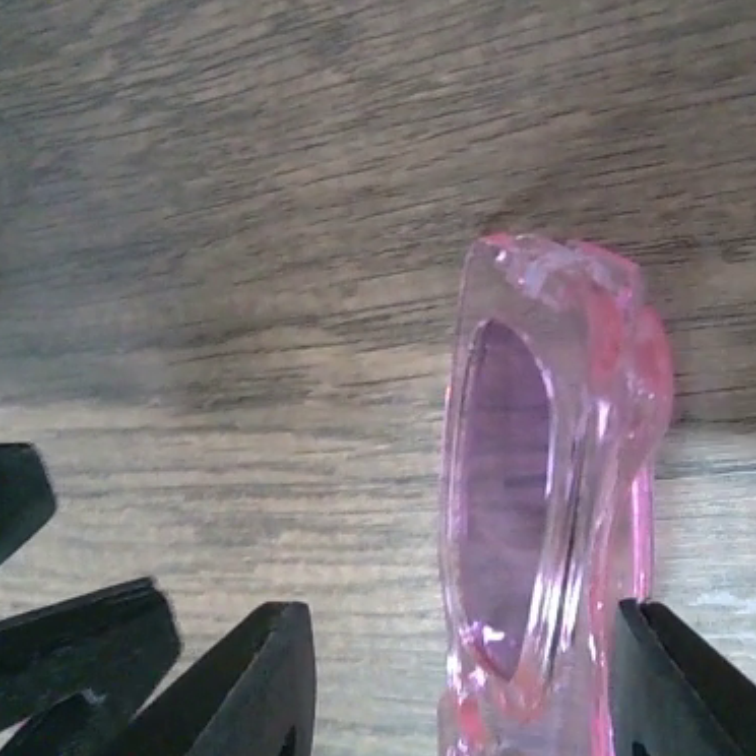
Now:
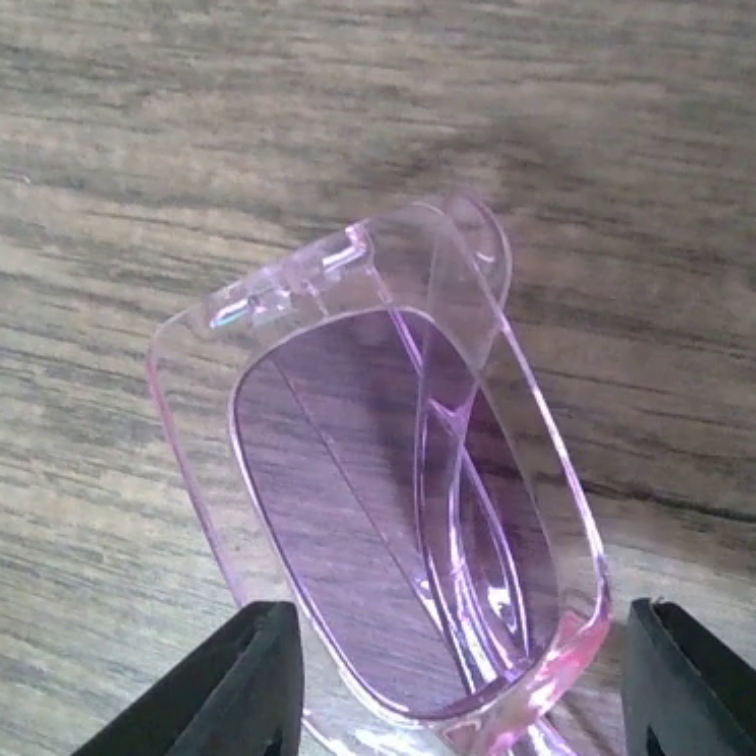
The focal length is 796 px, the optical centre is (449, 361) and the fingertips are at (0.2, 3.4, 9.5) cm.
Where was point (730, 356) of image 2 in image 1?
[730, 326]
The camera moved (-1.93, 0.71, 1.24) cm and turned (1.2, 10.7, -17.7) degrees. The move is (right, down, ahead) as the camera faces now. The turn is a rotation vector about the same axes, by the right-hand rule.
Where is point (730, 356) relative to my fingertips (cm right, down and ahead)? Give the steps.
Same point in image 1: (730, 326)
Lens distortion: small
Corrected for the turn = (730, 326) rotated by (-1.2, -10.7, 17.7) degrees = (569, 405)
Shift in x = 569 - 730 = -161 px
Pixels from centre = 569 - 449 = 120 px
Depth = (focal length * move right - pixels from centre * move ahead) / shift = (796 * (-1.93) - 120 * 1.24) / (-161) = (-1536.28 - 148.8) / (-161) = -1685.08 / (-161) = 10.5 cm
Right of the camera = (x - centre x) * depth / focal length = (730 - 449) * 10.5 / 796 = 3.7 cm
Down from the camera = (y - centre y) * depth / focal length = (356 - 361) * 10.5 / 796 = -0.1 cm
Offset = (right, down, depth) - fingertips = (3.7, -0.1, 10.5) - (0.2, 3.4, 9.5) = (3.5, -3.5, 1.0) cm
Between the fingers? no
